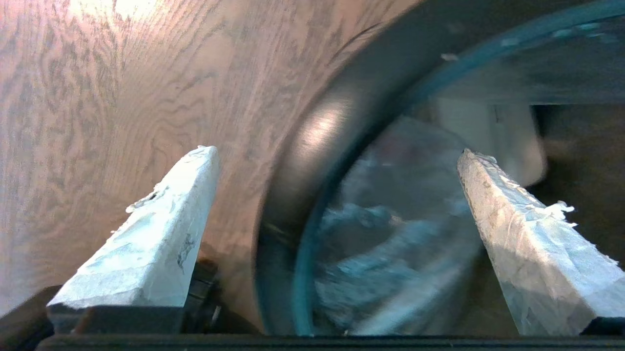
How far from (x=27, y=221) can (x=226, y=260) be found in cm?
34.4

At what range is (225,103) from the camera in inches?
16.61

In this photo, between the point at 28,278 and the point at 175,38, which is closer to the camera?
the point at 175,38

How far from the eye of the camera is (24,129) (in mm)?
464

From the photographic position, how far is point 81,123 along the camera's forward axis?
45.2 centimetres

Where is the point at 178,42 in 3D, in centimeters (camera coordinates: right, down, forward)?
(-17.2, -17.3, 40.1)

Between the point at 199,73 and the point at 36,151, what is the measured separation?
11.59 inches

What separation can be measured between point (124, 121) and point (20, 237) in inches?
12.21

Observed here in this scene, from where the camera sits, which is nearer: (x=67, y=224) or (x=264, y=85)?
(x=264, y=85)

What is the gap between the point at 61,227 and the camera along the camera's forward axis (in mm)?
519

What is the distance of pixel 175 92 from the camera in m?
0.424

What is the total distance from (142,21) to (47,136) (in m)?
0.235

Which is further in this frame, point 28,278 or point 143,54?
point 28,278

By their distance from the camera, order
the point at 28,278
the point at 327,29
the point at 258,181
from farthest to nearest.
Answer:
the point at 28,278 > the point at 258,181 > the point at 327,29

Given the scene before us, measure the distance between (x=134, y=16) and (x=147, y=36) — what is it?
0.026 meters

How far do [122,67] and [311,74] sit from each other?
0.254 metres

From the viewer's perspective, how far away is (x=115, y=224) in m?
0.504

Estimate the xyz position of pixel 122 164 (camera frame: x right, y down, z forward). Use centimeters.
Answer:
(-28.5, -1.9, 46.8)

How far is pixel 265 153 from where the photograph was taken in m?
0.441

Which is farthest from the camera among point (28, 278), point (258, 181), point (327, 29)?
point (28, 278)

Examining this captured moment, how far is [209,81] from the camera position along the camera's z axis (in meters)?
0.414

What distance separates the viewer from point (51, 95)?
44.2cm

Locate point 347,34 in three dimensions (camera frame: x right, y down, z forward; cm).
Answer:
(4.1, -17.3, 37.9)
